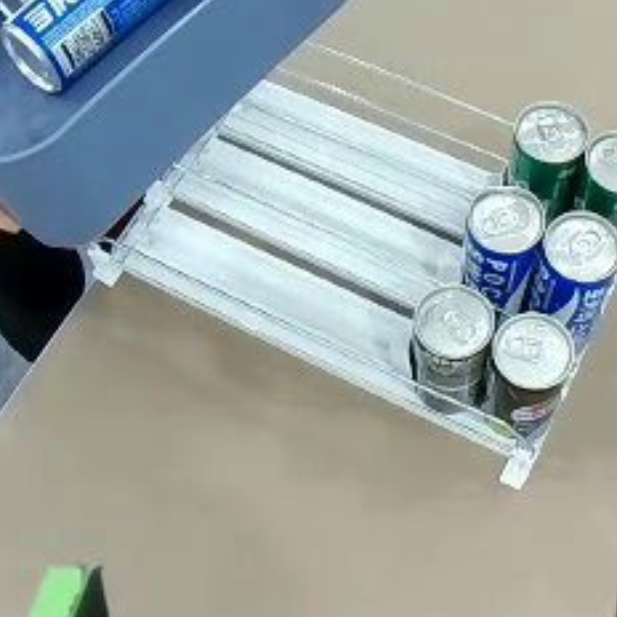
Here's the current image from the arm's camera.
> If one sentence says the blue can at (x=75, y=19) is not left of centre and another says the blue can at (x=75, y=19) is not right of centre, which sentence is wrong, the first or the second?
The first
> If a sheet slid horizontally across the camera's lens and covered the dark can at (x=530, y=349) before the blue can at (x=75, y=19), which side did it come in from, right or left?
Right
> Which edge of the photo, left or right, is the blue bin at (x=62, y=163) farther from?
Right
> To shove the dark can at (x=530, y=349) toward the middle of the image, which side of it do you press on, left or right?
Right
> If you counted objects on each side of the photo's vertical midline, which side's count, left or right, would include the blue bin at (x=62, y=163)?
Left
